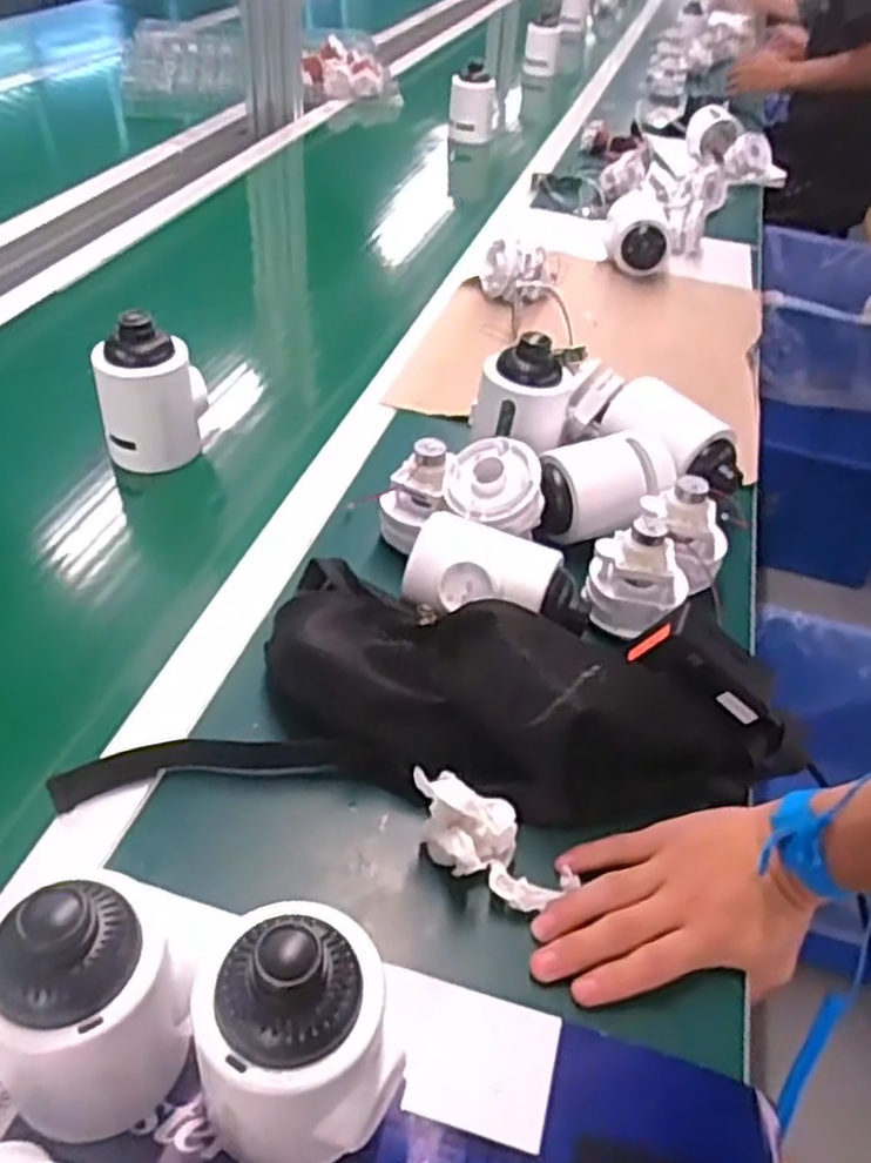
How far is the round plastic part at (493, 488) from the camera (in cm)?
67.2
